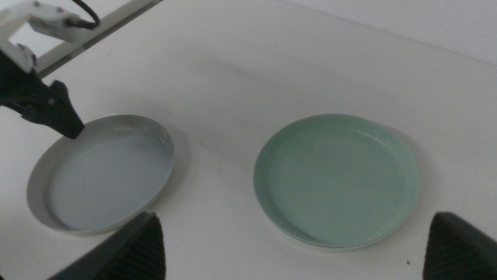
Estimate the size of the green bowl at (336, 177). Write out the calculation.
Actual size ≈ 18.4 cm
Opposite edges: (254, 181), (417, 181)
Apparent size = 417 - 254 = 163 px
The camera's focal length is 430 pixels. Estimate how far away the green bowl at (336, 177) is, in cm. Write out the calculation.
Depth = focal length × actual size / apparent size = 430 × 18.4 / 163 = 48.5 cm
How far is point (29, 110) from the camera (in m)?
0.465
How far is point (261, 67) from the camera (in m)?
0.673
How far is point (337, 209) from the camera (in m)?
0.479
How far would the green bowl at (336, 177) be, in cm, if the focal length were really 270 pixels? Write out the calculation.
Depth = focal length × actual size / apparent size = 270 × 18.4 / 163 = 30.5 cm
